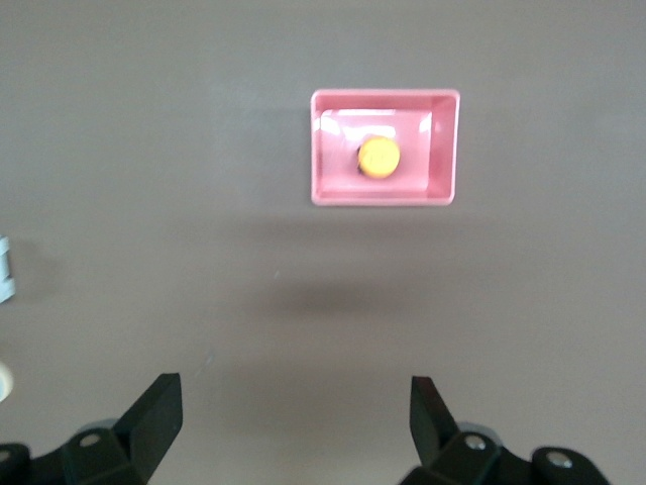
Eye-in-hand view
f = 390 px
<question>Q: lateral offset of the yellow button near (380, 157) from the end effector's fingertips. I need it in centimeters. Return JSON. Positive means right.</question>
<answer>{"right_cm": 6.5}</answer>
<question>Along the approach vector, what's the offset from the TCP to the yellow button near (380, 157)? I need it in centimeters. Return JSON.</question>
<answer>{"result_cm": 22.2}</answer>
